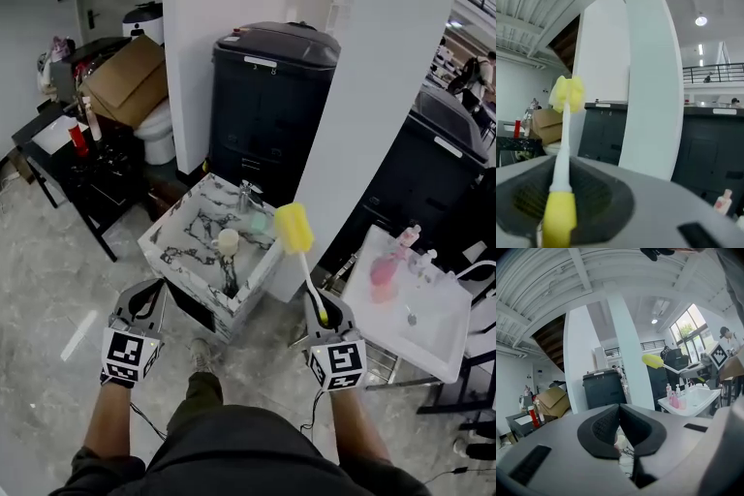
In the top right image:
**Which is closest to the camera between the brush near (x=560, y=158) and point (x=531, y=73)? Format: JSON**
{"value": "brush near (x=560, y=158)"}

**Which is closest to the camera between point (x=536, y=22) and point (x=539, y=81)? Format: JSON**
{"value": "point (x=536, y=22)"}

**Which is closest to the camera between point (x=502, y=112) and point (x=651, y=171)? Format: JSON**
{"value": "point (x=651, y=171)"}

